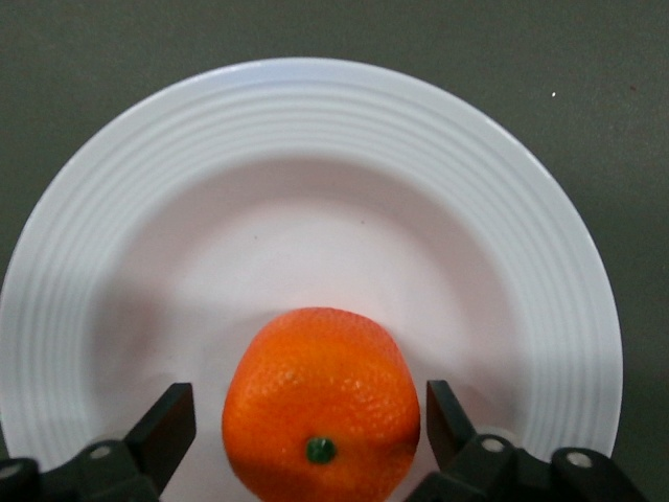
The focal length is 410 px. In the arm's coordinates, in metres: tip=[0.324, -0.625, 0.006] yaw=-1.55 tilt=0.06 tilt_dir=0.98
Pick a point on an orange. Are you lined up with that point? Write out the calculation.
Orange: pixel (321, 409)
Spot straight below the gripper: (312, 408)
Offset right in the picture ~ 0.008 m
Offset up in the picture ~ 0.019 m
Picture right, in the arm's axes = (cos(yaw), sin(yaw)) = (cos(-1.55), sin(-1.55)) = (0.021, -1.000)
Picture up, in the arm's axes = (-sin(yaw), cos(yaw)) = (1.000, 0.021)
Move = offset right * picture right + offset up * picture up = 0.008 * (0.021, -1.000) + 0.019 * (1.000, 0.021) = (0.019, -0.008) m
Goal = tip + move = (0.324, -0.625) + (0.019, -0.008) = (0.343, -0.633) m
Distance to move = sqrt(0.019**2 + (-0.008)**2) = 0.021 m
Lined up (within 0.02 m)? 0.021 >= 0.02, so no
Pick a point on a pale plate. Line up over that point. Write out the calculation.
Pale plate: pixel (315, 105)
Spot straight below the gripper: (312, 408)
Offset right in the picture ~ 0.005 m
Offset up in the picture ~ 0.116 m
Picture right, in the arm's axes = (cos(yaw), sin(yaw)) = (cos(-1.55), sin(-1.55)) = (0.021, -1.000)
Picture up, in the arm's axes = (-sin(yaw), cos(yaw)) = (1.000, 0.021)
Move = offset right * picture right + offset up * picture up = 0.005 * (0.021, -1.000) + 0.116 * (1.000, 0.021) = (0.116, -0.003) m
Goal = tip + move = (0.324, -0.625) + (0.116, -0.003) = (0.440, -0.628) m
Distance to move = sqrt(0.116**2 + (-0.003)**2) = 0.116 m
Lined up to begin with (within 0.02 m)? 0.116 >= 0.02, so no
